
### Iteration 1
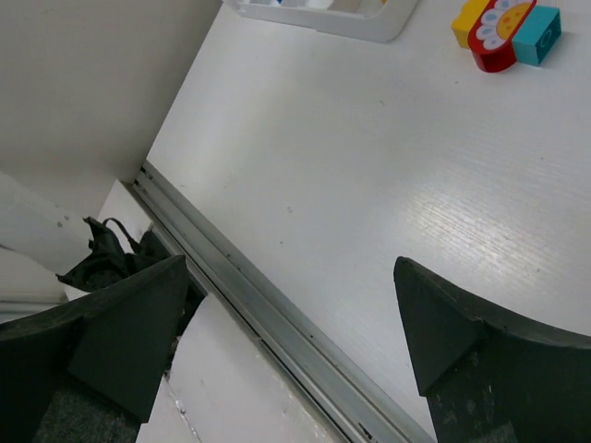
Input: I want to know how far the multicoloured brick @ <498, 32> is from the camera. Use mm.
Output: About 298 millimeters.
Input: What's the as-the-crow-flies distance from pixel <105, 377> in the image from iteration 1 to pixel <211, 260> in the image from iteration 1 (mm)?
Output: I'd say 431 millimeters.
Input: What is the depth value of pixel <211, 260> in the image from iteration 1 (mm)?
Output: Pixel <211, 260> in the image from iteration 1 sits about 511 millimeters away.

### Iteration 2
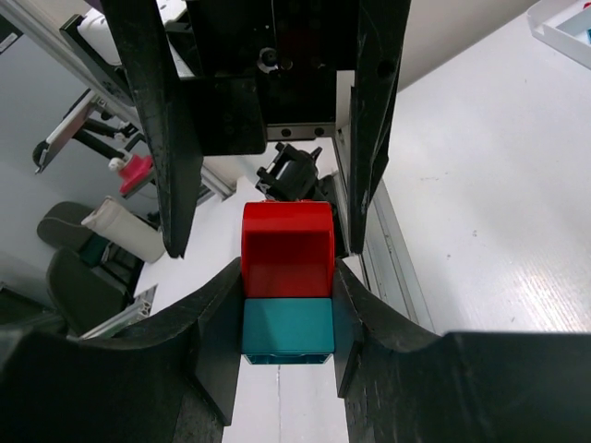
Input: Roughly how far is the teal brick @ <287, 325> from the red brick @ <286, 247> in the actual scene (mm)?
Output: Somewhere around 26 millimeters.

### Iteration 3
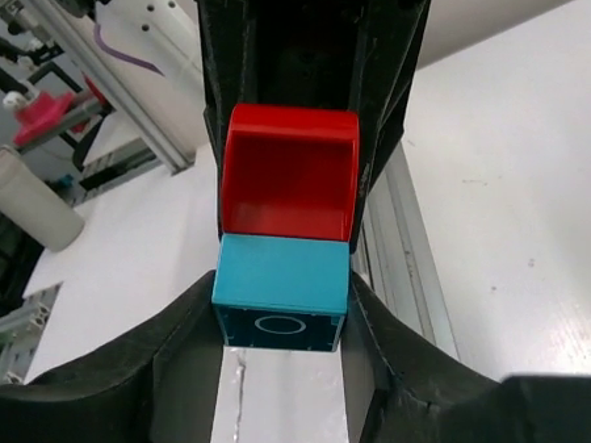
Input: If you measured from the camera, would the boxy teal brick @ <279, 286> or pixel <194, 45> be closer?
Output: The nearer one is the boxy teal brick @ <279, 286>.
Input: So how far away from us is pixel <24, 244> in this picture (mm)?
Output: I'd estimate 2531 millimeters.
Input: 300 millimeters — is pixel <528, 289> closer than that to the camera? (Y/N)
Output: N
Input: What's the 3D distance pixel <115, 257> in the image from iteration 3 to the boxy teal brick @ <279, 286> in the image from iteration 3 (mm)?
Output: roughly 738 millimeters
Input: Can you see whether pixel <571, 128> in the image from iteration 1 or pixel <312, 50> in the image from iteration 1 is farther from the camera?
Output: It would be pixel <312, 50> in the image from iteration 1.
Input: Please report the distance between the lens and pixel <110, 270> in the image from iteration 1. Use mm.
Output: Maybe 447 millimeters.
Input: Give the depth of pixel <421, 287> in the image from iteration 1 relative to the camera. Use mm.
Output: About 116 millimeters.
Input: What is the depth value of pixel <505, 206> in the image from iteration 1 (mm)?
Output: I'd say 294 millimeters.
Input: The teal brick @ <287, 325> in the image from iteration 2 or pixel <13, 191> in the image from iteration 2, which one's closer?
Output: The teal brick @ <287, 325> in the image from iteration 2 is the nearer one.
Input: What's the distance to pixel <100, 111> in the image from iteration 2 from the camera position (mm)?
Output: Pixel <100, 111> in the image from iteration 2 sits about 945 millimeters away.
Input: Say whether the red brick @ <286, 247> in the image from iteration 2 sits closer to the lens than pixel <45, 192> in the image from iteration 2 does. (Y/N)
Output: Y
